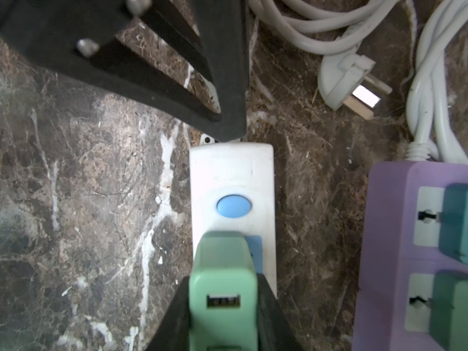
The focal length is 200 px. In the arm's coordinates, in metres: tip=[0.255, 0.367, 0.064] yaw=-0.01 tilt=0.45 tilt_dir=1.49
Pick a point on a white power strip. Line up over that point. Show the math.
White power strip: pixel (232, 169)
Going straight down, the gripper lands at: (221, 286)
Offset right in the image: about 0.007 m
Offset up in the image: about 0.052 m
Image right, in the arm's axes = (cos(yaw), sin(yaw)) = (cos(-0.01), sin(-0.01)) = (1.000, -0.010)
Image up, in the arm's axes = (-sin(yaw), cos(yaw)) = (0.010, 1.000)
Move = offset right * image right + offset up * image up = 0.007 * (1.000, -0.010) + 0.052 * (0.010, 1.000) = (0.008, 0.052) m
Goal = tip + move = (0.255, 0.367) + (0.008, 0.052) = (0.263, 0.419) m
Distance to move = sqrt(0.008^2 + 0.052^2) = 0.053 m
Lined up before the move (within 0.02 m)? 0.053 >= 0.02, so no
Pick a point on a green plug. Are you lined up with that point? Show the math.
Green plug: pixel (223, 258)
Going straight down, the gripper lands at: (221, 286)
Offset right in the image: about 0.001 m
Offset up in the image: about 0.018 m
Image right, in the arm's axes = (cos(yaw), sin(yaw)) = (cos(-0.01), sin(-0.01)) = (1.000, -0.010)
Image up, in the arm's axes = (-sin(yaw), cos(yaw)) = (0.010, 1.000)
Move = offset right * image right + offset up * image up = 0.001 * (1.000, -0.010) + 0.018 * (0.010, 1.000) = (0.001, 0.018) m
Goal = tip + move = (0.255, 0.367) + (0.001, 0.018) = (0.256, 0.385) m
Distance to move = sqrt(0.001^2 + 0.018^2) = 0.018 m
Lined up (within 0.02 m)? 0.018 < 0.02, so yes
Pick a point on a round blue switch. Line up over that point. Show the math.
Round blue switch: pixel (233, 206)
Going straight down, the gripper lands at: (221, 286)
Offset right in the image: about 0.008 m
Offset up in the image: about 0.033 m
Image right, in the arm's axes = (cos(yaw), sin(yaw)) = (cos(-0.01), sin(-0.01)) = (1.000, -0.010)
Image up, in the arm's axes = (-sin(yaw), cos(yaw)) = (0.010, 1.000)
Move = offset right * image right + offset up * image up = 0.008 * (1.000, -0.010) + 0.033 * (0.010, 1.000) = (0.008, 0.033) m
Goal = tip + move = (0.255, 0.367) + (0.008, 0.033) = (0.263, 0.400) m
Distance to move = sqrt(0.008^2 + 0.033^2) = 0.034 m
Lined up before the move (within 0.02 m)? 0.034 >= 0.02, so no
